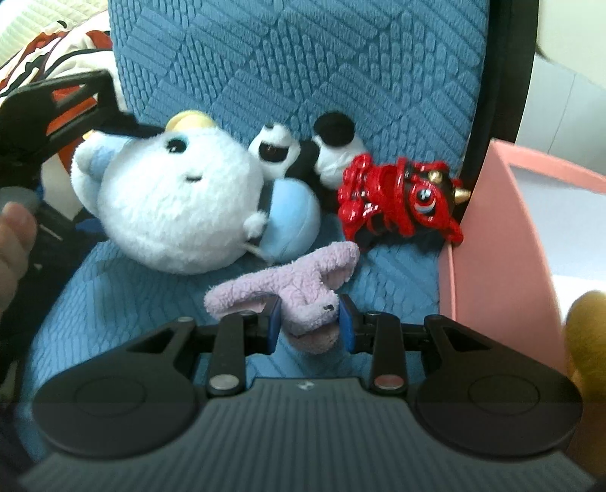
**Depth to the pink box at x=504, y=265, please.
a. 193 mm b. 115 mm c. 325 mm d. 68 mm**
b

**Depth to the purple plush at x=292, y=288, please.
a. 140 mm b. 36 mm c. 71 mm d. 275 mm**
a

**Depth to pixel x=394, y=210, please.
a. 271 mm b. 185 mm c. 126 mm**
b

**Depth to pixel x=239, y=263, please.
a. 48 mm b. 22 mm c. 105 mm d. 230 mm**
d

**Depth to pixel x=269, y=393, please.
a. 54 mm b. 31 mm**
a

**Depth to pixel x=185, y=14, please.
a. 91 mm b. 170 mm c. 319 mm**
b

